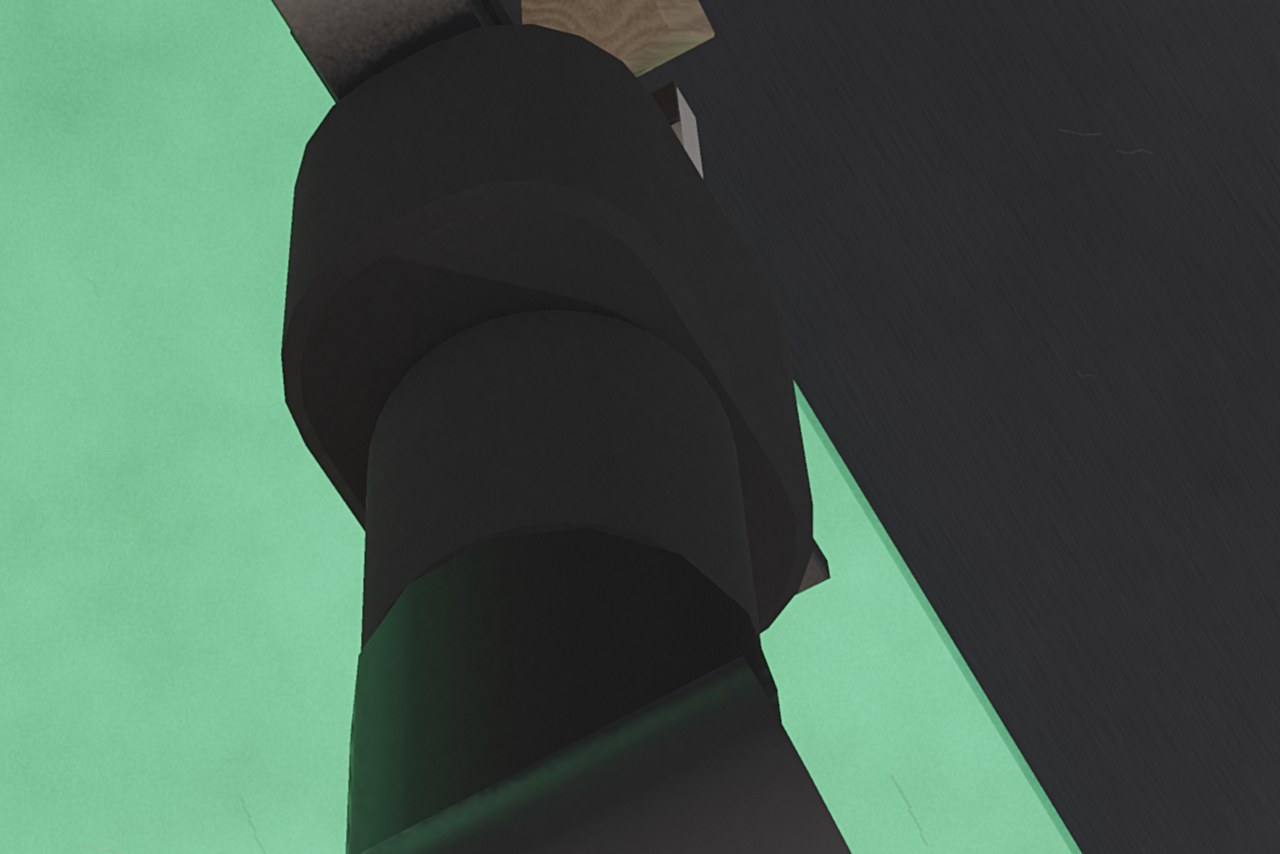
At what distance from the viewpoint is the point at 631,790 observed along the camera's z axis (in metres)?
0.371

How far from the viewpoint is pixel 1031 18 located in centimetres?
171.2

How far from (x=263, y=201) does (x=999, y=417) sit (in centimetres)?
86.6

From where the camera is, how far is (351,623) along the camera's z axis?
2.835ft

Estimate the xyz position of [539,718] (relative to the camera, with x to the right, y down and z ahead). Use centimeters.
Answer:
(-1.0, 3.0, 40.4)

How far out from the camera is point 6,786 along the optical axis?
862 millimetres

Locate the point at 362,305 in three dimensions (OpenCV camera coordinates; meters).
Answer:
(-0.034, -0.015, 0.486)

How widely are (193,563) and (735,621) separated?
0.441 metres

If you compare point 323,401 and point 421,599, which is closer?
point 421,599

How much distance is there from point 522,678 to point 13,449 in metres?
0.474

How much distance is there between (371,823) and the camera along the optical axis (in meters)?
0.408

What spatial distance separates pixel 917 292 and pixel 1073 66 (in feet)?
0.391

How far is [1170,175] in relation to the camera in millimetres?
1707

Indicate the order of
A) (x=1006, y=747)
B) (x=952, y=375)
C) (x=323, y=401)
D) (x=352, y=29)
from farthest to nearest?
(x=952, y=375) → (x=1006, y=747) → (x=352, y=29) → (x=323, y=401)

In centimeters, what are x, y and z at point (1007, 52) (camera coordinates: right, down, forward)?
(15.9, -16.2, 171.1)

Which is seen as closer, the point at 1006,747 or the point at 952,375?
the point at 1006,747

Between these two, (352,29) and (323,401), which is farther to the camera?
(352,29)

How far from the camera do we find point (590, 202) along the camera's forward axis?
0.482 meters

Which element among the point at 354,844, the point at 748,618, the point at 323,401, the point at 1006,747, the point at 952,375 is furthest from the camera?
the point at 952,375

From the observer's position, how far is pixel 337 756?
0.862 metres

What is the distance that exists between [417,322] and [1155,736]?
4.065ft

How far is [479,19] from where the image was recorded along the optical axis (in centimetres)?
52.6
